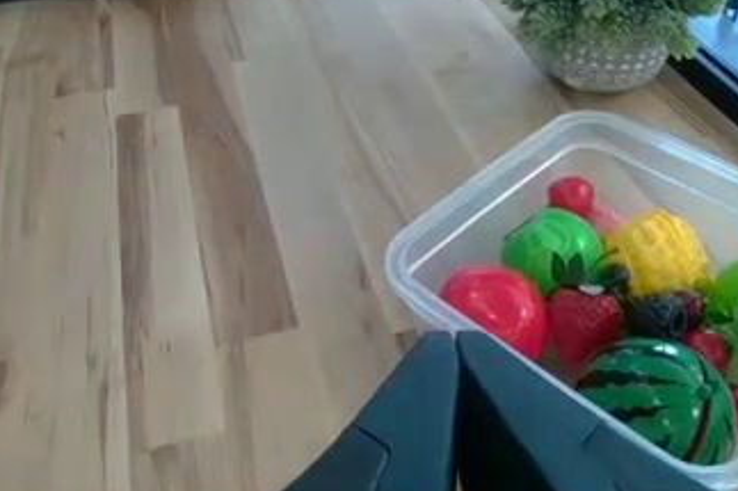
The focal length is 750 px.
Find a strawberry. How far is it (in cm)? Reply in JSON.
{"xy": [588, 320], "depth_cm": 33.2}
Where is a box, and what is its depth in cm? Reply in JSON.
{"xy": [647, 172], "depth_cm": 41.1}
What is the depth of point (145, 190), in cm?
46.8
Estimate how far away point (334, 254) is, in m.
0.422
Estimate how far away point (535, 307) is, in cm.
34.1
